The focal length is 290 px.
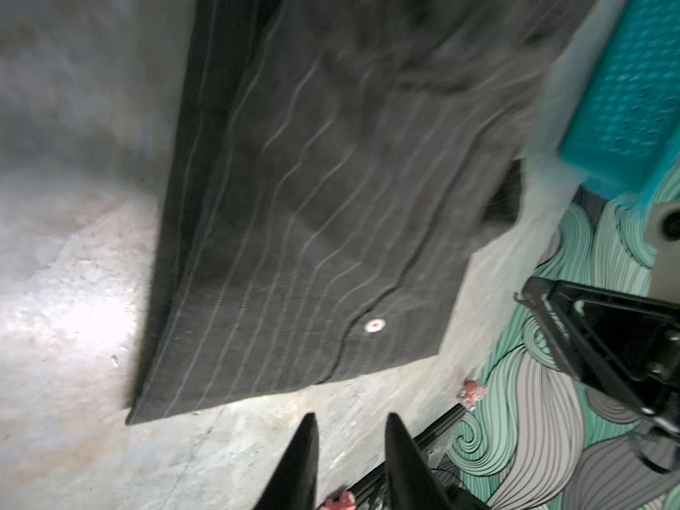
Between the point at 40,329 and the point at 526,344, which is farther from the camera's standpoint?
the point at 526,344

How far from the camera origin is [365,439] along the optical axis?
34.0cm

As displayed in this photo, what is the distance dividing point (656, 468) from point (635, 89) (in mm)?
644

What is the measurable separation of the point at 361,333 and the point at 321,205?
97 millimetres

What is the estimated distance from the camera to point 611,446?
1.807ft

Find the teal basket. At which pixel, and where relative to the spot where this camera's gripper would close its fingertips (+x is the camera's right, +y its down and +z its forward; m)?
(655, 88), offset (0.339, -0.221, 0.206)

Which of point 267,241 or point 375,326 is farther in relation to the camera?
point 375,326

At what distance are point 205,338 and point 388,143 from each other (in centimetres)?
10.7

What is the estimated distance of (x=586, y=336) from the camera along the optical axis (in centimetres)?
17.7

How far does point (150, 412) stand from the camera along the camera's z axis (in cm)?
12.8

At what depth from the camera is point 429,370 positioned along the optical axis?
1.302ft

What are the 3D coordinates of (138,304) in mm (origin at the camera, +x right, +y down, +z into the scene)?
(-81, 19, 118)

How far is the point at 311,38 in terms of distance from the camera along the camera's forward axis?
0.280 ft

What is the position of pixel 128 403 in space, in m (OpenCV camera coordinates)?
(-0.095, 0.063, 0.131)

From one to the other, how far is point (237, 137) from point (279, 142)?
0.043 feet

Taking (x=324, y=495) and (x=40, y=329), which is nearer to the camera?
(x=40, y=329)

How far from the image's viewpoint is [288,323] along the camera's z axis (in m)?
0.143

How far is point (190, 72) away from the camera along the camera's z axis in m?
0.098

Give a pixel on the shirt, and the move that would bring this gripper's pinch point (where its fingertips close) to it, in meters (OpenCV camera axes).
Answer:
[301, 221], offset (-0.018, -0.065, 0.023)
